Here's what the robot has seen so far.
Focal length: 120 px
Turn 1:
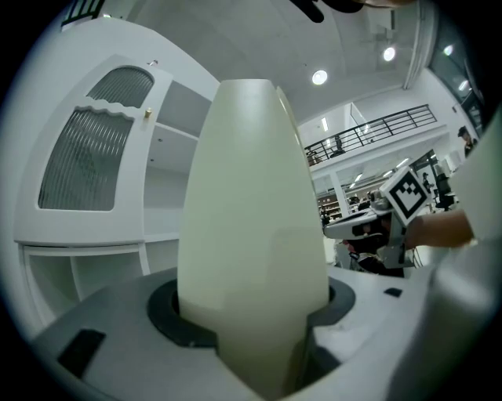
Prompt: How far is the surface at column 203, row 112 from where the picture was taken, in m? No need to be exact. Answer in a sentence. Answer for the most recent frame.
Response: The camera is 0.54 metres from the surface at column 203, row 112.

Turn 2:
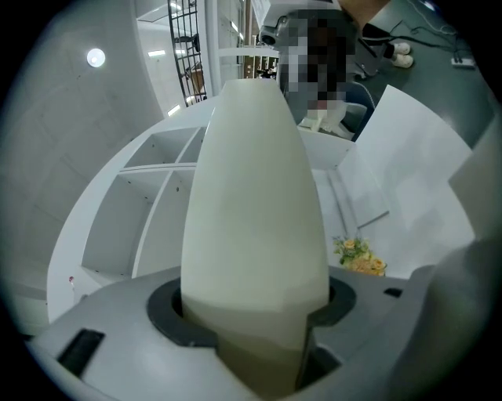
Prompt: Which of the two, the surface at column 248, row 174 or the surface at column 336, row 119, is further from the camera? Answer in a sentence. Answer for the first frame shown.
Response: It would be the surface at column 336, row 119.

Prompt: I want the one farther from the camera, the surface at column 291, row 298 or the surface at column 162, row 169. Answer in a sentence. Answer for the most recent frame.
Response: It's the surface at column 162, row 169.

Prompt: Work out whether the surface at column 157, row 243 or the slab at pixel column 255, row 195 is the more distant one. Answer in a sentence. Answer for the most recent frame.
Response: The surface at column 157, row 243 is deeper.

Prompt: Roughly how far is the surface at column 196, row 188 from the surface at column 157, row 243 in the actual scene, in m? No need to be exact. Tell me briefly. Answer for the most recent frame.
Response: approx 0.33 metres

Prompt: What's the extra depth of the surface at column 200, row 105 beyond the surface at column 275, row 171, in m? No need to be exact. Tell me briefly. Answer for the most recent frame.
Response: by 1.37 metres

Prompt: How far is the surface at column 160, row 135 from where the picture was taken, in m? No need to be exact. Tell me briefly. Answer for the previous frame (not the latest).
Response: Around 0.29 metres.

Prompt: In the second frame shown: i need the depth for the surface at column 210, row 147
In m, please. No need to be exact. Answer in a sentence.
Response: Its depth is about 0.07 metres.

